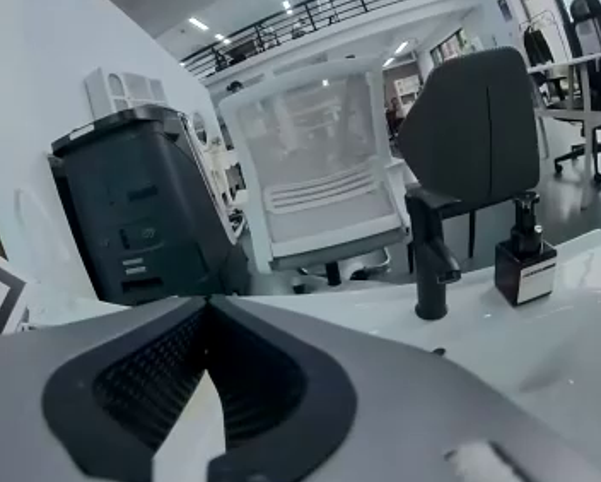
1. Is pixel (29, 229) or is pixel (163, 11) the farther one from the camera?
Pixel (163, 11)
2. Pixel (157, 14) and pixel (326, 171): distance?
6.219 m
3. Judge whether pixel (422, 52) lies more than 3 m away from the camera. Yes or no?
Yes
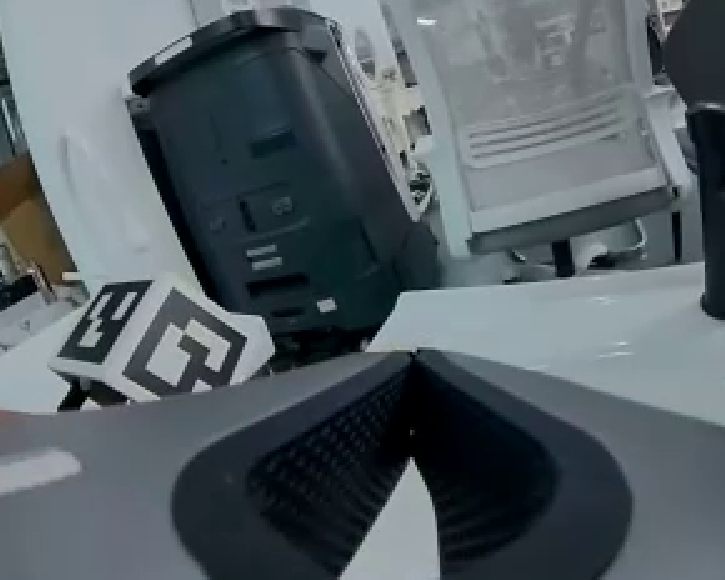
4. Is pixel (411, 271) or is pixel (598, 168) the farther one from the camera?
Pixel (411, 271)
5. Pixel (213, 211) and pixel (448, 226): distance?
0.643 m
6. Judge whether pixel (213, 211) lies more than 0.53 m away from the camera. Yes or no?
Yes
